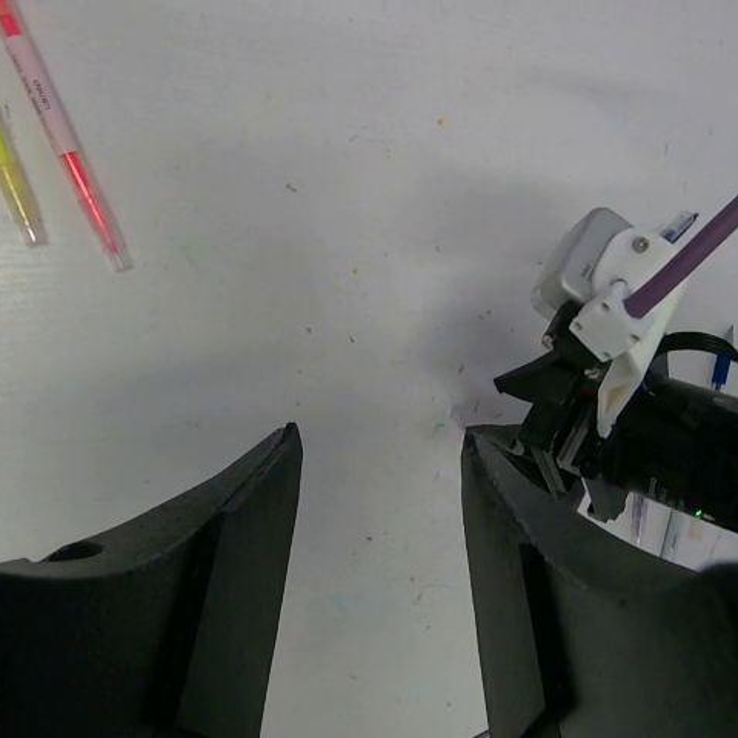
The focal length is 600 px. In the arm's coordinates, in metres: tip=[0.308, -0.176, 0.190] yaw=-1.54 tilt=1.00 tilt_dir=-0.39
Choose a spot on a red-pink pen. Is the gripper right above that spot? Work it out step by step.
Red-pink pen: pixel (23, 53)
Going straight down, the gripper lands at: (206, 405)
Gap right in the picture ≈ -0.079 m
Gap up in the picture ≈ 0.152 m
Picture right, in the arm's axes = (cos(yaw), sin(yaw)) = (cos(-1.54), sin(-1.54)) = (0.031, -1.000)
Picture up, in the arm's axes = (-sin(yaw), cos(yaw)) = (1.000, 0.031)
Move = gap right · picture right + gap up · picture up = -0.079 · (0.031, -1.000) + 0.152 · (1.000, 0.031) = (0.150, 0.084) m
Goal = tip + move = (0.308, -0.176) + (0.150, 0.084) = (0.458, -0.092) m
Length of the move = √(0.150² + 0.084²) = 0.172 m
Lined up (within 0.02 m)? 0.172 ≥ 0.02, so no
